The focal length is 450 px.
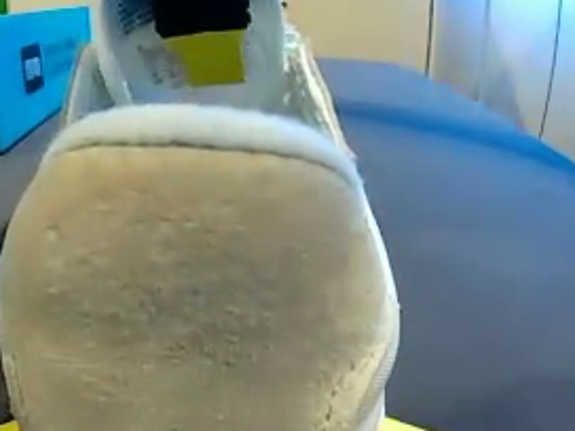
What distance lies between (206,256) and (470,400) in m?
0.148

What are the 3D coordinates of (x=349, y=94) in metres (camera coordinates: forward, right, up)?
(0.639, 0.095, 0.178)

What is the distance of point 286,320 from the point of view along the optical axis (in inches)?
2.46

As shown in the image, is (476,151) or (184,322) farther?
(476,151)

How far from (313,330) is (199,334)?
0.65 inches

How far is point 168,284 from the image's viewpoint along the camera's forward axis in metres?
0.061

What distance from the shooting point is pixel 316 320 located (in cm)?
6.4

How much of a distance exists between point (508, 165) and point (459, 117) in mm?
181

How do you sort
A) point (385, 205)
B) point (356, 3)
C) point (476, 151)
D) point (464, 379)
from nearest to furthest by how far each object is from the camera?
point (464, 379), point (385, 205), point (476, 151), point (356, 3)

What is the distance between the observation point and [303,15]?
6.825ft

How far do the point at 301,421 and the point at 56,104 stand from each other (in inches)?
22.42

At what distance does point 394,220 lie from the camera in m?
0.292

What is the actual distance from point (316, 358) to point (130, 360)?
2.8 cm

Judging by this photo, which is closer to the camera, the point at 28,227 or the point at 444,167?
the point at 28,227

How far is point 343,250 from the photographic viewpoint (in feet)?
0.215

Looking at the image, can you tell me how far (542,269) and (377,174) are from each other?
158mm

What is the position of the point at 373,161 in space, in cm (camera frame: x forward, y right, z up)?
(39.0, 7.6, 4.8)

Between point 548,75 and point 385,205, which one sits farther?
point 548,75

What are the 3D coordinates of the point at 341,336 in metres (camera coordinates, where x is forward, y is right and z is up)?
(0.065, 0.008, -0.018)

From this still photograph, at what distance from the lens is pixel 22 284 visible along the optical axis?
0.194 feet

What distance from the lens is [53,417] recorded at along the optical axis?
5.9 cm

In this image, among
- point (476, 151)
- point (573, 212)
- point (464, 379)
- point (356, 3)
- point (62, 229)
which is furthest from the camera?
point (356, 3)

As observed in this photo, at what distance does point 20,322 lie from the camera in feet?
0.195
